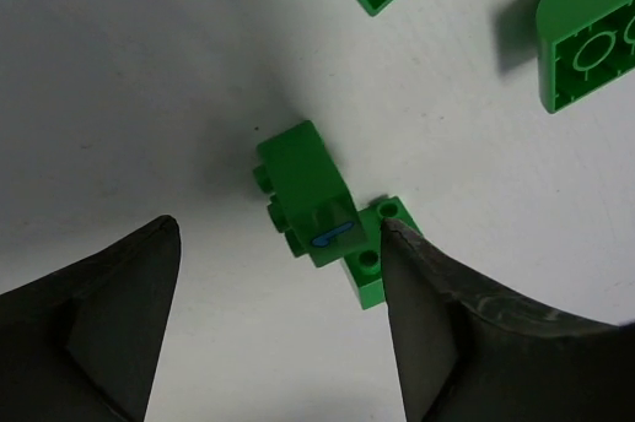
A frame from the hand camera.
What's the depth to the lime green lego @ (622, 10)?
roughly 0.136 m

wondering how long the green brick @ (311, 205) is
roughly 0.043 m

